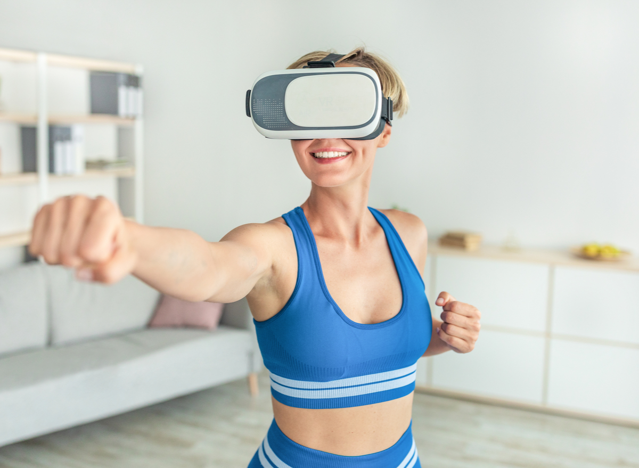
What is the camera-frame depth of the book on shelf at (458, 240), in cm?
338.1
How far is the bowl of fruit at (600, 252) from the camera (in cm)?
308.6
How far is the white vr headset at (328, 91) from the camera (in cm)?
65.4
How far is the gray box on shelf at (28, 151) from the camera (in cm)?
350.8
